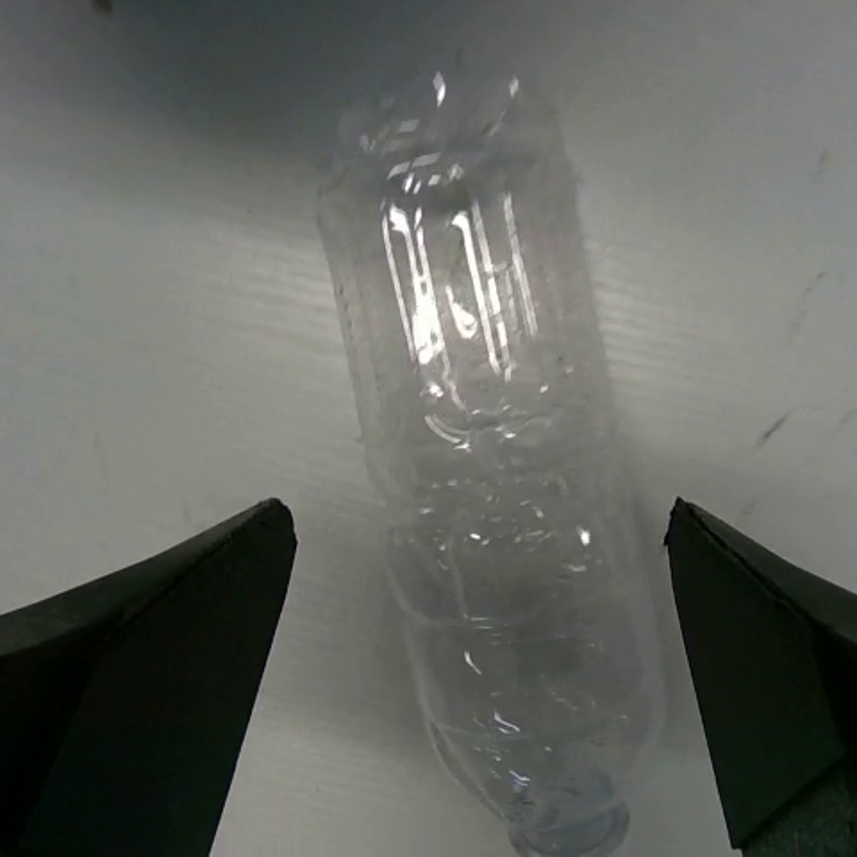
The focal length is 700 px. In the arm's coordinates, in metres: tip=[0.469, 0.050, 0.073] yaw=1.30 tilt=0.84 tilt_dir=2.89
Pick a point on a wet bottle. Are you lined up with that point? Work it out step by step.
Wet bottle: pixel (522, 557)
Spot straight below the gripper: (491, 485)
Error right in the picture ~ 0.010 m
Error up in the picture ~ -0.021 m
Picture right, in the arm's axes = (cos(yaw), sin(yaw)) = (cos(1.30), sin(1.30)) = (0.267, 0.964)
Picture up, in the arm's axes = (-sin(yaw), cos(yaw)) = (-0.964, 0.267)
Move = error right * picture right + error up * picture up = 0.010 * (0.267, 0.964) + (-0.021) * (-0.964, 0.267) = (0.023, 0.004) m
Target = tip + move = (0.469, 0.050) + (0.023, 0.004) = (0.492, 0.054) m
Distance to move = sqrt(0.023**2 + 0.004**2) = 0.023 m
Lined up (within 0.02 m)? 0.023 >= 0.02, so no
